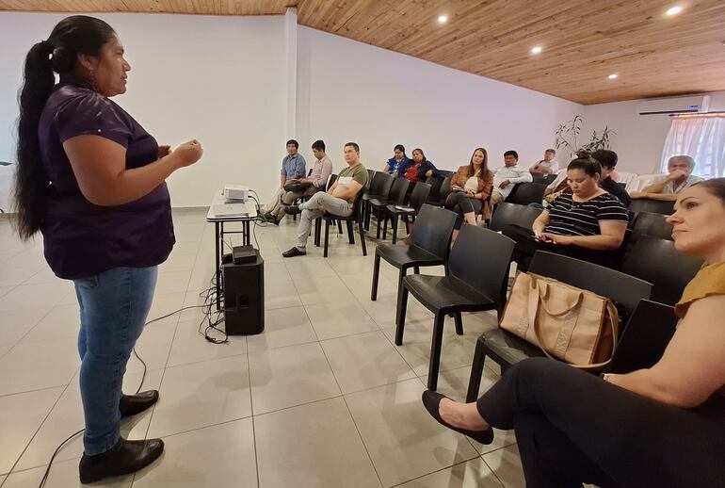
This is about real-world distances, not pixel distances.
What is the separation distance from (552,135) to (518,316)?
28.2ft

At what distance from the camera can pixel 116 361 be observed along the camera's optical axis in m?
1.04

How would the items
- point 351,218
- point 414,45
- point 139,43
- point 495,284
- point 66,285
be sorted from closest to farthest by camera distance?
point 495,284
point 66,285
point 351,218
point 139,43
point 414,45

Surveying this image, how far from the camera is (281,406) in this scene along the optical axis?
4.91ft

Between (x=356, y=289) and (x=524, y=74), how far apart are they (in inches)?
247

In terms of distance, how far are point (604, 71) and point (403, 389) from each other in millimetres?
6959

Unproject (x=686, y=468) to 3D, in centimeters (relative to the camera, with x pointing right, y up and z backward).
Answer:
(64, -44, -65)

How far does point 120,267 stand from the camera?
95 centimetres

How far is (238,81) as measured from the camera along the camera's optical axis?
5406 millimetres

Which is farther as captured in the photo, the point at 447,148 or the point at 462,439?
the point at 447,148

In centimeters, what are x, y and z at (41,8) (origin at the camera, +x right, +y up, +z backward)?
(-427, 313, -443)

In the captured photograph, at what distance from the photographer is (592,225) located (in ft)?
6.35

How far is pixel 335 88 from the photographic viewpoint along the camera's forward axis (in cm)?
591

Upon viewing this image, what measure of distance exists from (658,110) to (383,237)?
724cm

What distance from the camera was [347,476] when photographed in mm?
1188

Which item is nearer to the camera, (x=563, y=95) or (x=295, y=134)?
(x=295, y=134)

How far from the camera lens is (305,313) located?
7.71ft

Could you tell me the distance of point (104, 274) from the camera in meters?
0.94

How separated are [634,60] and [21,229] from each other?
7294 mm

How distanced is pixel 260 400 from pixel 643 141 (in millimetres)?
9621

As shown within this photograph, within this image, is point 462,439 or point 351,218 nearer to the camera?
point 462,439

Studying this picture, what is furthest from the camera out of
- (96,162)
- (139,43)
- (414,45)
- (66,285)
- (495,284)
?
(414,45)

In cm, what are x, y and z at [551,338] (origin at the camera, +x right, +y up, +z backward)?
(67, -34, -118)
